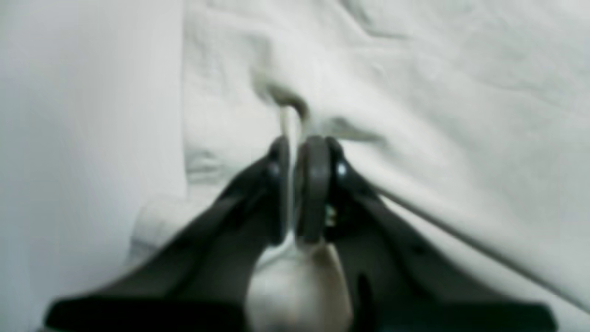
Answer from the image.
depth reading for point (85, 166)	106mm
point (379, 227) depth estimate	69mm
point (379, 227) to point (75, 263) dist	122mm
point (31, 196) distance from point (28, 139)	25mm
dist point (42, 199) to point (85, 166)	22mm
